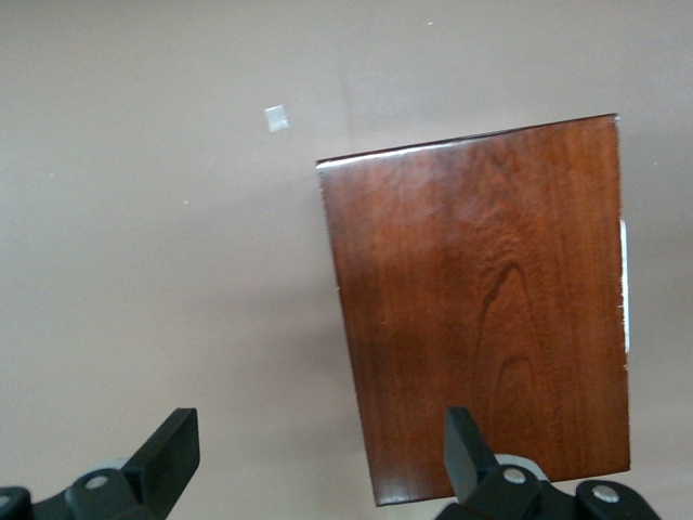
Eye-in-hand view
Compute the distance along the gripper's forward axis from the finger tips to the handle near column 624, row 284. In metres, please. Approximately 0.214 metres.
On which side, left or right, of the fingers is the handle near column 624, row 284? Right.
